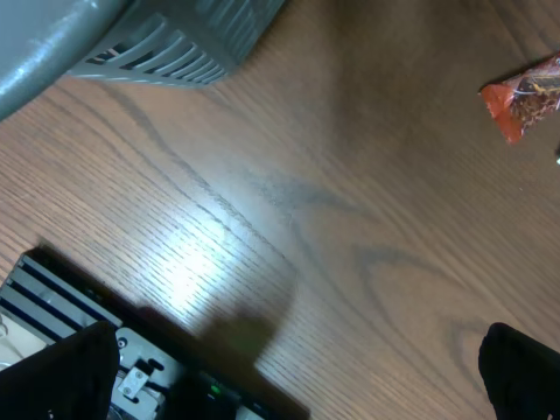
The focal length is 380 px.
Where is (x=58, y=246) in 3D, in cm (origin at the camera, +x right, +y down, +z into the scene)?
(-20.1, 3.4, 35.3)

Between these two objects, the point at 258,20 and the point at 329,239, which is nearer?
the point at 258,20

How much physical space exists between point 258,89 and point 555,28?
250 mm

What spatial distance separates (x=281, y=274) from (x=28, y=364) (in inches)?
11.00

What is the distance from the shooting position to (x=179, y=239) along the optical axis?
1.134ft

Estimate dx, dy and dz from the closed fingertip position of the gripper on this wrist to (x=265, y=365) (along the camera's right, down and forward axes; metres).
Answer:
(-0.017, 0.115, 0.266)

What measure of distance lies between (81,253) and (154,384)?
5.31 inches

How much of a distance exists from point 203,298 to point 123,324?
7.1cm

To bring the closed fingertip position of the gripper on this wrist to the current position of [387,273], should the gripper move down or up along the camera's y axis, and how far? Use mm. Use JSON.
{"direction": "down", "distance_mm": 24}

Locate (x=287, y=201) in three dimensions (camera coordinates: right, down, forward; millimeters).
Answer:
(7, -8, 334)

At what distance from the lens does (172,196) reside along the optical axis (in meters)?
0.339

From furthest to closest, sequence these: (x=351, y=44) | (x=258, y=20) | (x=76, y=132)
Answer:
(x=76, y=132)
(x=351, y=44)
(x=258, y=20)

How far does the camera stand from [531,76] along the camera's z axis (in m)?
0.291

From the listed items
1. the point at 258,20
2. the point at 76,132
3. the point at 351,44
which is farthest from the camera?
the point at 76,132

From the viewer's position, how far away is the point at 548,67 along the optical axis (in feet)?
0.959

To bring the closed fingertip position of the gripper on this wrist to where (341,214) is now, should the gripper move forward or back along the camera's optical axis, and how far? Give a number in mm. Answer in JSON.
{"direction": "forward", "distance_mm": 238}

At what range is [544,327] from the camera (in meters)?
0.339

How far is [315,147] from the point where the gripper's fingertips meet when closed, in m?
0.247

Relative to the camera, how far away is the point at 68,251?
0.354 metres

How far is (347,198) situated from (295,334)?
0.136 m

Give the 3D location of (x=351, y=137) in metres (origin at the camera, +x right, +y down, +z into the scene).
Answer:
(0.062, -0.062, 0.321)

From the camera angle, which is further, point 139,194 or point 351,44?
point 139,194

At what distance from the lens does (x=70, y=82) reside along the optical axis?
0.328m

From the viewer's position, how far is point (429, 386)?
14.00 inches

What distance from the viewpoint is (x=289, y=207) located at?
334 mm

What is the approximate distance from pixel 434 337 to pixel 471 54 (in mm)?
253

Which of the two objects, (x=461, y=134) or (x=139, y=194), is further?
(x=139, y=194)
